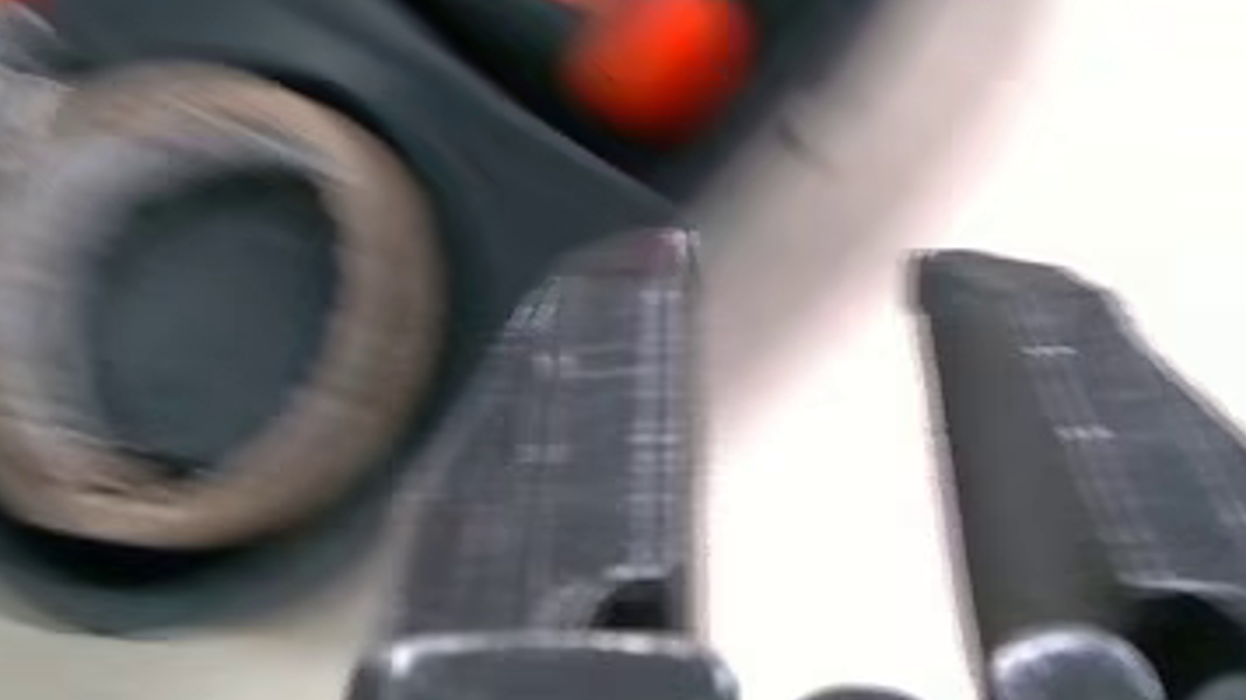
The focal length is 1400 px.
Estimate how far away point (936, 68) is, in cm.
19.7
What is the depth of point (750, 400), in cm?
18.2
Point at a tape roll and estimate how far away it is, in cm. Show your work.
Location: (33, 222)
Edges: (183, 64), (183, 551)
Span in the image = 551 - 64 = 487 px
Actual span ≈ 5.9 cm
Distance = focal length · actual span / span in the image = 1400 · 5.9 / 487 = 17.0 cm
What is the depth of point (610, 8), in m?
0.17
